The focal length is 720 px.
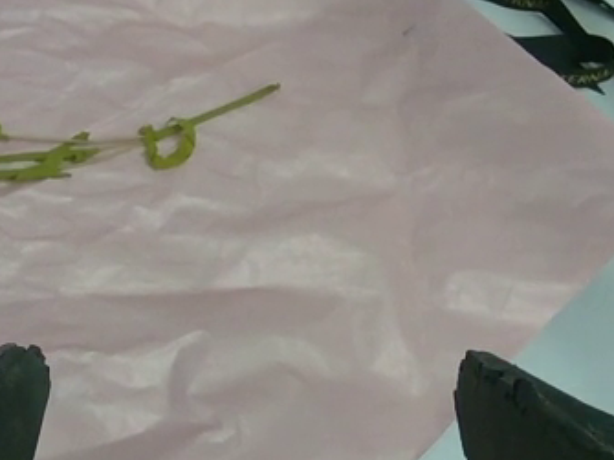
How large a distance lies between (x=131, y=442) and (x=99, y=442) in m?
0.015

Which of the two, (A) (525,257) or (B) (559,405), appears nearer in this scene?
(B) (559,405)

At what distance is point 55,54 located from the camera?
1.444 ft

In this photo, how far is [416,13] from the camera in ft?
1.817

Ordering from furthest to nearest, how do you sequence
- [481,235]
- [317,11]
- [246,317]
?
[317,11] → [481,235] → [246,317]

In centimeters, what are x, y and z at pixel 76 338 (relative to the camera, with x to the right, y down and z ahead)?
(-11.7, 5.5, 35.6)

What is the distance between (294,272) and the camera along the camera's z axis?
42.7cm

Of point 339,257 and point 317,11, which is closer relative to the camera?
point 339,257

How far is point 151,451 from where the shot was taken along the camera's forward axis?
1.109 feet

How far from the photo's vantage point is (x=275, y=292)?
1.361 ft

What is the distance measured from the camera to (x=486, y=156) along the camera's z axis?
1.658 feet

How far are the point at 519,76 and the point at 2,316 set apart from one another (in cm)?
38.6

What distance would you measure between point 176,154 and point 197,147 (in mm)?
16

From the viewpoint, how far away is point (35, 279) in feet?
1.202

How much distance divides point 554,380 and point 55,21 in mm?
390

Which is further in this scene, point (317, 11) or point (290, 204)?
point (317, 11)

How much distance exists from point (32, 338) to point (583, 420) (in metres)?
0.303

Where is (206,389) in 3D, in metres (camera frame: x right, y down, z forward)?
(-0.052, 0.082, 0.365)

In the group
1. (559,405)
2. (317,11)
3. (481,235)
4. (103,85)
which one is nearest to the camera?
(559,405)

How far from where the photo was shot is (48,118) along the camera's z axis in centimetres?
41.7

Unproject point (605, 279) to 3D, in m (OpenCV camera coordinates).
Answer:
(0.212, 0.036, 0.522)

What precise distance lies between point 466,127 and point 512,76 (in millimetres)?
55

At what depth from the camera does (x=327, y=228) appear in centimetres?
45.1
